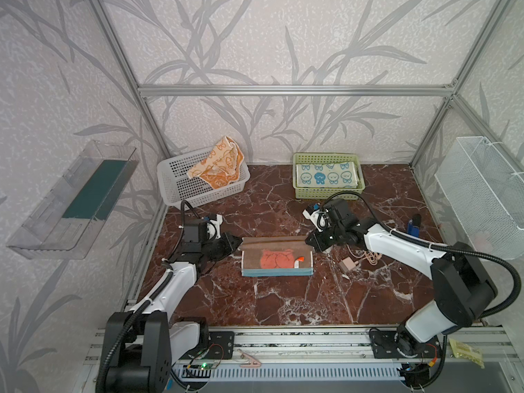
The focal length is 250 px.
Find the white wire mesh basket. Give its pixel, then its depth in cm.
(490, 216), 80.7 cm
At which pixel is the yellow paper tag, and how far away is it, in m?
(460, 350), 0.735 m
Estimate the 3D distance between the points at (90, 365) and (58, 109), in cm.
72.1
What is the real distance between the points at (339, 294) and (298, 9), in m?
0.93
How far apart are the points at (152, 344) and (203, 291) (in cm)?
46.7
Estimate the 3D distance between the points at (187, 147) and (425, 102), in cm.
107.1
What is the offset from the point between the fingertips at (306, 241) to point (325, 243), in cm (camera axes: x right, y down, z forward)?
5.0, -1.4, -9.5
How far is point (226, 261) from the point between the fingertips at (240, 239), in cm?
12.1
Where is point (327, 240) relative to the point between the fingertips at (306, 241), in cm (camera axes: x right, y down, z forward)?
5.5, -2.8, -10.9
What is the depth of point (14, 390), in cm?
54.5
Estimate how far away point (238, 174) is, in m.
1.17
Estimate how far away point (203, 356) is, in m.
0.73
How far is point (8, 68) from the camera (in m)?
0.53
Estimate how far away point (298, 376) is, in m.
0.71
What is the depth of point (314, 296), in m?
0.85
